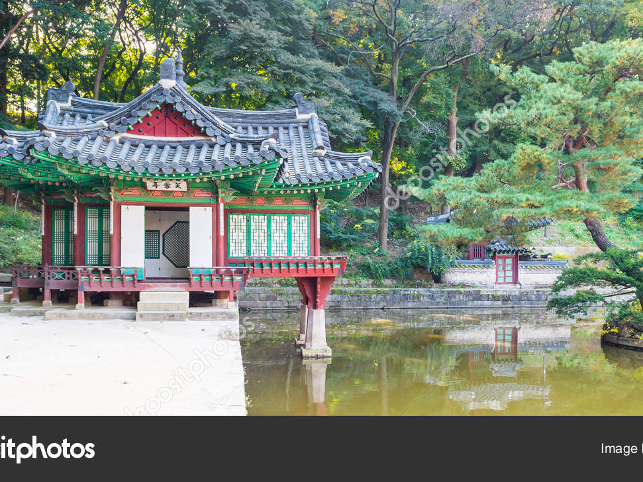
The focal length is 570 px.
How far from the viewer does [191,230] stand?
10.8 meters

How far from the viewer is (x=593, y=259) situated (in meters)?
13.7

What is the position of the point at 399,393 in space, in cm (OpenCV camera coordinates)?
(128, 248, 923)

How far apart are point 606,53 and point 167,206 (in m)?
10.0

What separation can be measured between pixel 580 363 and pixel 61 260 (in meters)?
10.8

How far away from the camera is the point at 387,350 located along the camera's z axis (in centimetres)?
1340

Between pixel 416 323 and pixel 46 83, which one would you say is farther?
pixel 46 83

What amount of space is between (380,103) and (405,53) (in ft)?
19.3

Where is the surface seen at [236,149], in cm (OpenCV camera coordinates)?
(-146, -160, 1034)

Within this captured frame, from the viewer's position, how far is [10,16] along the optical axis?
2457 centimetres

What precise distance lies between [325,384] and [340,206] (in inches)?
697

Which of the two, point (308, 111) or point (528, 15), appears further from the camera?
point (528, 15)

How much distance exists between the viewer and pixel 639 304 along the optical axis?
13.6 m

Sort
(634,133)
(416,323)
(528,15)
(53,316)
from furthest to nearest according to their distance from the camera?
(528,15)
(416,323)
(634,133)
(53,316)

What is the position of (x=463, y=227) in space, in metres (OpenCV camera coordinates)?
(3.57, -0.34, 14.11)

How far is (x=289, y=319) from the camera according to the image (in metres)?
18.8

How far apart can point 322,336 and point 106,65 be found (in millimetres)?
23896

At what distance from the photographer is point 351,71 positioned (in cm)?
2783

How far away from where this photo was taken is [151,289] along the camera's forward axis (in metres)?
10.5

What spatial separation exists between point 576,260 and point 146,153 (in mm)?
10173

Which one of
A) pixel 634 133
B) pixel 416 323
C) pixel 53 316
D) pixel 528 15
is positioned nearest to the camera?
pixel 53 316

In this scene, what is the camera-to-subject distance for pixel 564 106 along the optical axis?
12.6 m

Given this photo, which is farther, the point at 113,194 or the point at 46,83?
the point at 46,83
